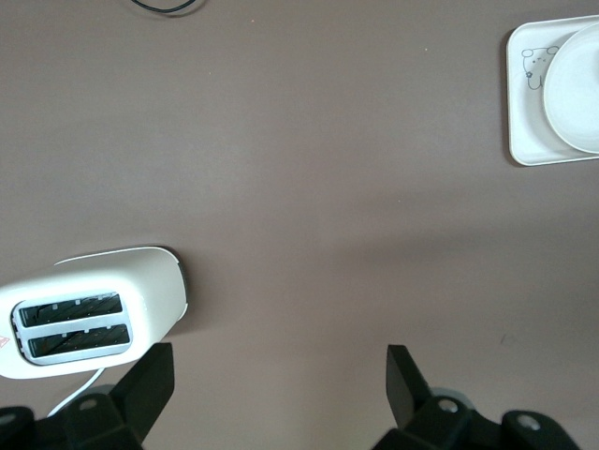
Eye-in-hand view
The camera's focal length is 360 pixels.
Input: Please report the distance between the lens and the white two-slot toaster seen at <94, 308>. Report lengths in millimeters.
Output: 497 millimeters
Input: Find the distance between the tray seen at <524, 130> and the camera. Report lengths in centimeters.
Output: 59 centimeters
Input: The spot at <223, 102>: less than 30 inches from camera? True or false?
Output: True
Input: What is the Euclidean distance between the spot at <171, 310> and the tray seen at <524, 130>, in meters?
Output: 0.63 meters
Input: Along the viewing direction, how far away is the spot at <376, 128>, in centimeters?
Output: 59 centimeters
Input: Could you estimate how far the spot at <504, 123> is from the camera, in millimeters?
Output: 593 millimeters
